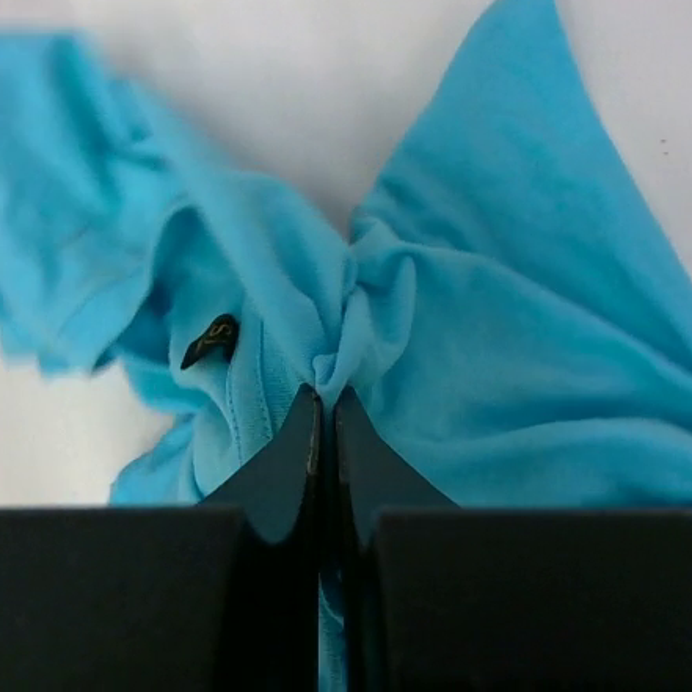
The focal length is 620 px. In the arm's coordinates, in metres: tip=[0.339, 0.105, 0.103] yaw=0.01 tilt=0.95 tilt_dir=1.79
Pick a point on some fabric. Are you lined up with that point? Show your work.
Fabric: at (509, 311)
Spot straight below the gripper: (331, 401)
Error right in the picture ≈ 0.042 m
Error up in the picture ≈ 0.026 m
Picture right, in the arm's axes = (cos(yaw), sin(yaw)) = (cos(0.01), sin(0.01)) = (1.000, 0.010)
Picture up, in the arm's axes = (-sin(yaw), cos(yaw)) = (-0.010, 1.000)
Move = error right × picture right + error up × picture up = 0.042 × (1.000, 0.010) + 0.026 × (-0.010, 1.000) = (0.042, 0.026) m
Goal = tip + move = (0.339, 0.105) + (0.042, 0.026) = (0.381, 0.131) m
Distance to move = √(0.042² + 0.026²) = 0.049 m
Lined up (within 0.02 m)? 0.049 ≥ 0.02, so no
